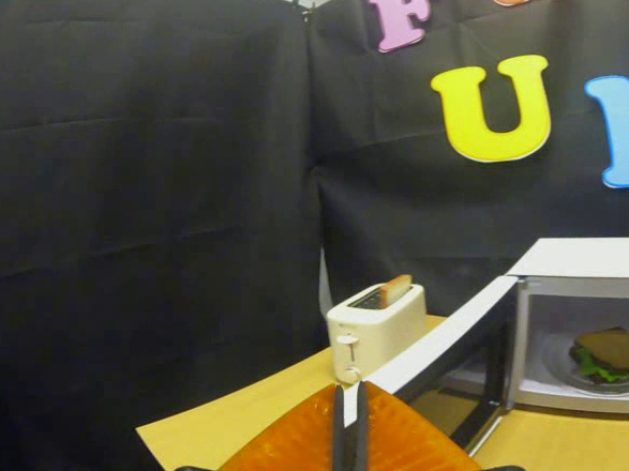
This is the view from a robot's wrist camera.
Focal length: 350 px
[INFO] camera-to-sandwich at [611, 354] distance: 331 millimetres
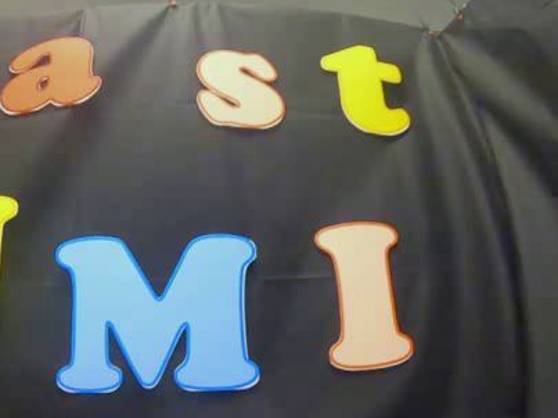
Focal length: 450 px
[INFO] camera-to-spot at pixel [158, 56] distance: 926 millimetres
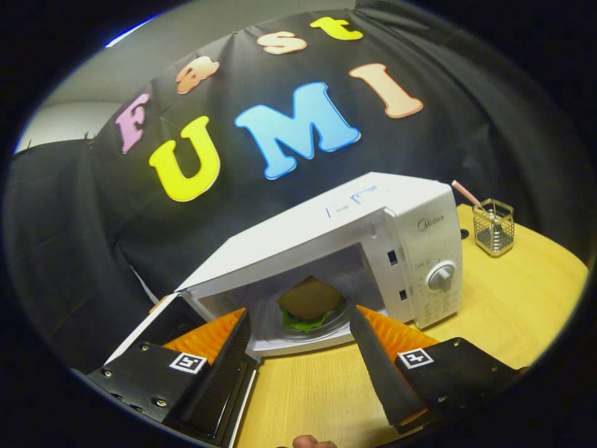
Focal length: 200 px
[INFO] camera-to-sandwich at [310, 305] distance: 332 millimetres
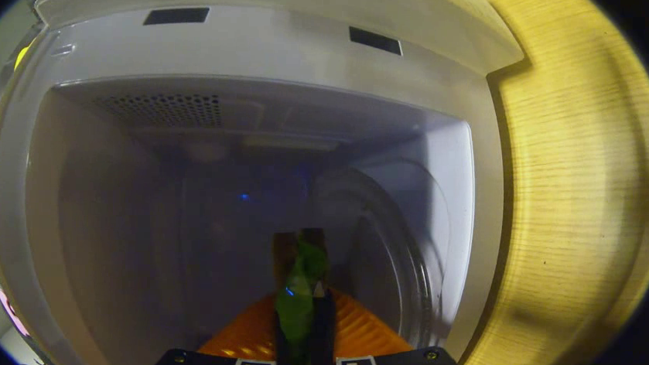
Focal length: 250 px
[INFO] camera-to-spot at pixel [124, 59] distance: 61 millimetres
